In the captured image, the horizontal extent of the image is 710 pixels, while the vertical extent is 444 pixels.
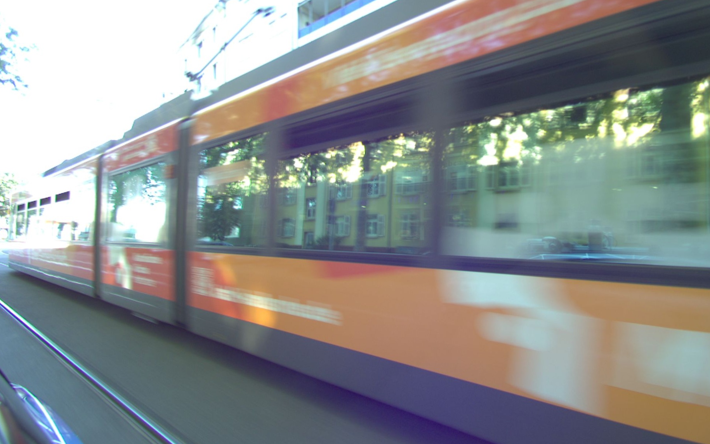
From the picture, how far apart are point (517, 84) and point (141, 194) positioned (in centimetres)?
548

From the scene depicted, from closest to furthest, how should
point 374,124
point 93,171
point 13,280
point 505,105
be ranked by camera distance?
point 505,105 < point 374,124 < point 93,171 < point 13,280

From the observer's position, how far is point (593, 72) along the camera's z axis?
197cm

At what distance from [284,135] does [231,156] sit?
0.92 meters

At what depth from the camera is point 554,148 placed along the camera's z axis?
210 cm

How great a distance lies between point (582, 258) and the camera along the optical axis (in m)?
1.93

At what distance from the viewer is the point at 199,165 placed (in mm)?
4679

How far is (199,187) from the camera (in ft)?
15.0

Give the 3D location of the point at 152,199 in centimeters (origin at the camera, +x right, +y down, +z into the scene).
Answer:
(-290, -31, 553)

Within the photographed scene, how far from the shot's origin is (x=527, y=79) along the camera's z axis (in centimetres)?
223

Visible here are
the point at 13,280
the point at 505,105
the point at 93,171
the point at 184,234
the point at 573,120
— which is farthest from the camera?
the point at 13,280

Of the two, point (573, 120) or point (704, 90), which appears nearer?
point (704, 90)

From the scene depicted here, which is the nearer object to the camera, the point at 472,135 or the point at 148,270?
the point at 472,135

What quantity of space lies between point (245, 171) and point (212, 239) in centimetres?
86

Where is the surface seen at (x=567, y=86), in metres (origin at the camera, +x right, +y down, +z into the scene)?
(1.11, -0.69, 2.03)

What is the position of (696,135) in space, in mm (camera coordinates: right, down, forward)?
(1461, -359, 1659)

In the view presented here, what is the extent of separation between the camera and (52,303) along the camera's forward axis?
778 cm

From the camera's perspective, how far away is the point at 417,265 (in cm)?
563

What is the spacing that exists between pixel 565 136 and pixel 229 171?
3.32 meters

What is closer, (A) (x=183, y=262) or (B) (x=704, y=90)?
(B) (x=704, y=90)

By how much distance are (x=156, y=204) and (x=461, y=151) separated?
464 centimetres

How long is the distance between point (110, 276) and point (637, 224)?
7393mm

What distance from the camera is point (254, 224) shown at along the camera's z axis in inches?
149
